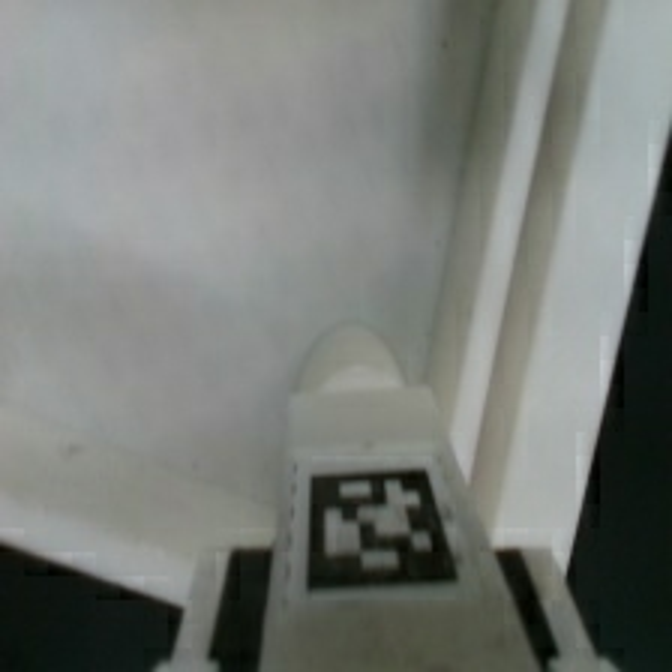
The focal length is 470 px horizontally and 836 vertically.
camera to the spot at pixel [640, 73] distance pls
It's roughly 0.104 meters from the lens.
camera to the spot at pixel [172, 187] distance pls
It's roughly 0.127 meters from the lens.
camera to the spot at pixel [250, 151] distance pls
It's roughly 0.128 meters from the lens.
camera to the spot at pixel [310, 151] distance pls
It's roughly 0.129 meters from the lens.
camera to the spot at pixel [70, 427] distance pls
It's roughly 0.133 meters from the lens.
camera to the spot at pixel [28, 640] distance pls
It's roughly 0.140 meters from the lens.
